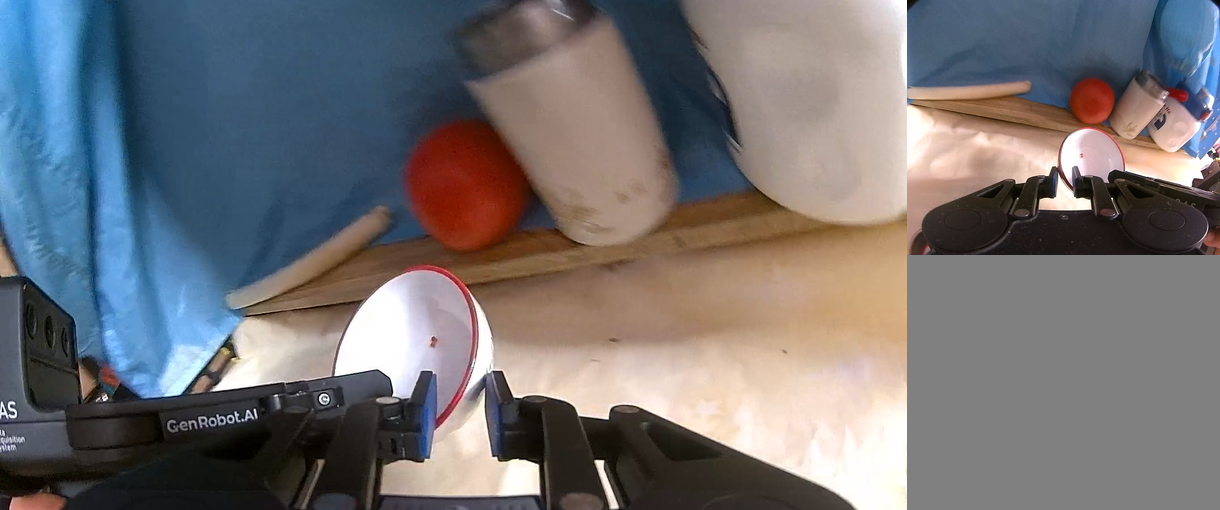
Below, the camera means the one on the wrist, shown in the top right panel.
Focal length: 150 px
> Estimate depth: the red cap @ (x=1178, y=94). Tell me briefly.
Looks like 8 inches.
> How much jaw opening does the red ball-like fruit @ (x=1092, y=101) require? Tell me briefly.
Roughly 3 inches.
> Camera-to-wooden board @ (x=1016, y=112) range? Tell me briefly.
8 inches or so.
